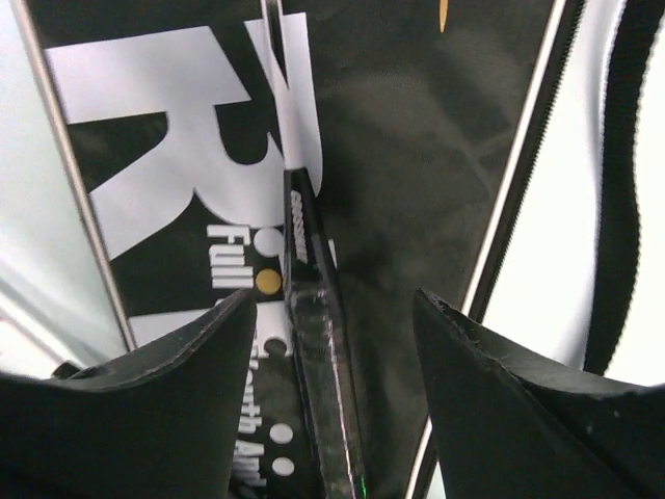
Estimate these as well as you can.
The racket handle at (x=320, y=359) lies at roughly 7.0 inches from the camera.
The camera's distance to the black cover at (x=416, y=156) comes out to 6.5 inches.
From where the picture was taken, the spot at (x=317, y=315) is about 6.7 inches away.
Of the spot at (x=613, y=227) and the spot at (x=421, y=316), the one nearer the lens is the spot at (x=421, y=316).
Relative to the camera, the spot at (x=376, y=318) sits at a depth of 7.5 inches.
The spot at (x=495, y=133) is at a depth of 6.4 inches.
